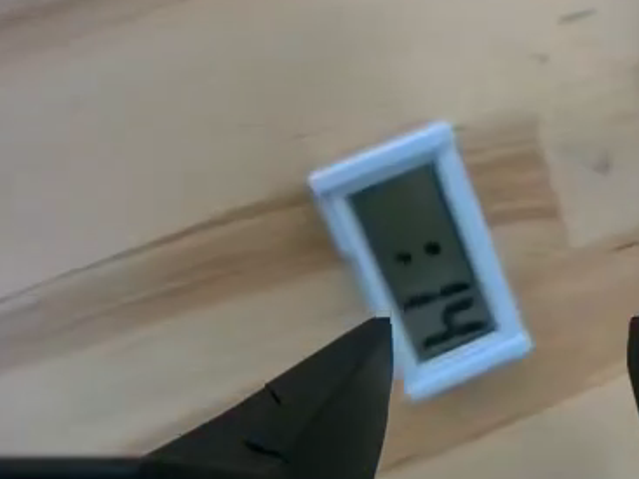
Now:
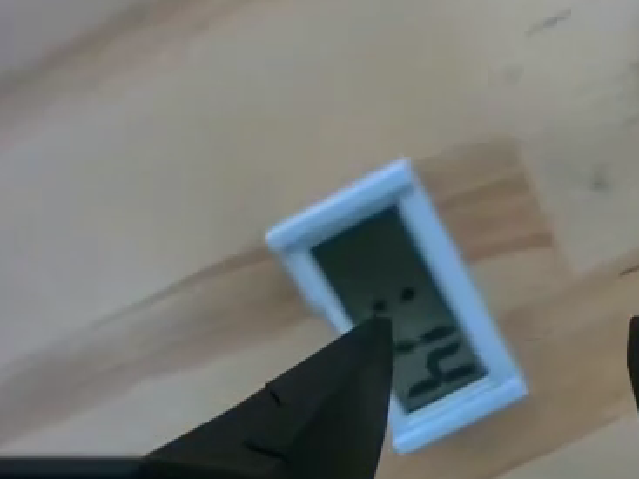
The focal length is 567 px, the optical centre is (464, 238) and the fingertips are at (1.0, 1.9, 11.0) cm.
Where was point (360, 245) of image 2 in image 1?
[396, 197]
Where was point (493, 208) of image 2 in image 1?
[512, 178]
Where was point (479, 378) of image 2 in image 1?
[489, 333]
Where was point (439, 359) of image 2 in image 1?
[454, 313]
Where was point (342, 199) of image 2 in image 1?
[384, 151]
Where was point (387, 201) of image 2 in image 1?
[426, 157]
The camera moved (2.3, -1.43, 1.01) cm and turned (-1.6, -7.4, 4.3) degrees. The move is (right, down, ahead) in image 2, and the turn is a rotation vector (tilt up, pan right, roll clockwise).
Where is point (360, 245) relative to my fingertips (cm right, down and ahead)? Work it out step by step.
In image 1: (396, 197)
Lens distortion: small
With the camera's turn undone = (396, 197) rotated by (1.6, 7.4, -4.3) degrees = (466, 184)
Parallax in x = 466 − 360 = 106 px
Pixels from centre = 466 − 464 = 2 px
Depth = (focal length × move right − pixels from centre × move ahead) / parallax = (567 × 2.3 − 2 × 1.01) / 106 = (1304.1 − 2.02) / 106 = 1302.08 / 106 = 12.3 cm
Right of the camera = (x − centre x) × depth / focal length = (360 − 464) × 12.3 / 567 = -2.3 cm
Down from the camera = (y − centre y) × depth / focal length = (245 − 238) × 12.3 / 567 = 0.2 cm
From the fingertips = (right, down, depth) − fingertips = (-2.3, 0.2, 12.3) − (1.0, 1.9, 11.0) = (-3.3, -1.7, 1.3) cm
Between the fingers? no
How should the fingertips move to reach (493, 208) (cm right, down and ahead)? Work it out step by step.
In image 1: (512, 178)
Lens distortion: small
With the camera's turn undone = (512, 178) rotated by (1.6, 7.4, -4.3) degrees = (582, 154)
Parallax in x = 582 − 493 = 89 px
Pixels from centre = 582 − 464 = 118 px
Depth = (focal length × move right − pixels from centre × move ahead) / parallax = (567 × 2.3 − 118 × 1.01) / 89 = (1304.1 − 119.18) / 89 = 1184.92 / 89 = 13.3 cm
Right of the camera = (x − centre x) × depth / focal length = (493 − 464) × 13.3 / 567 = 0.7 cm
Down from the camera = (y − centre y) × depth / focal length = (208 − 238) × 13.3 / 567 = -0.7 cm
From the fingertips = (right, down, depth) − fingertips = (0.7, -0.7, 13.3) − (1.0, 1.9, 11.0) = (-0.3, -2.6, 2.3) cm
Between the fingers? no
